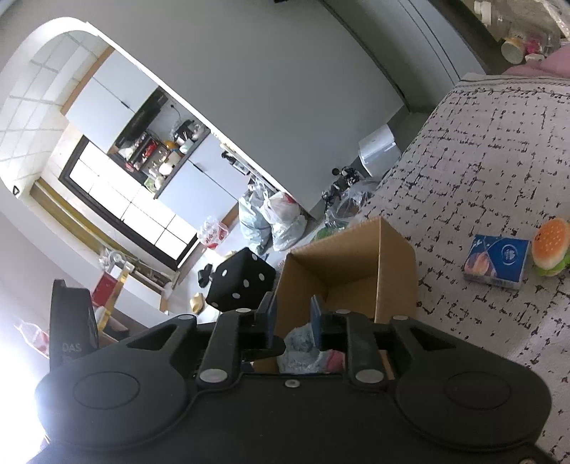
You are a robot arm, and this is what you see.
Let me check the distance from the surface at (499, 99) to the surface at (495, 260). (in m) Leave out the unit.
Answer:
0.319
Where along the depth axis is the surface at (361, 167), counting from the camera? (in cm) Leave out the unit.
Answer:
134.3
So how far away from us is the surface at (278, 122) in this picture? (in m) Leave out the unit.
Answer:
1.215
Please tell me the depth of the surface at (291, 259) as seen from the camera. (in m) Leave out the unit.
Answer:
0.371
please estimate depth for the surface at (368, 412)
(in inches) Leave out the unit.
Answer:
1.7
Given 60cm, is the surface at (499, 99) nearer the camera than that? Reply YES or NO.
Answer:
YES.
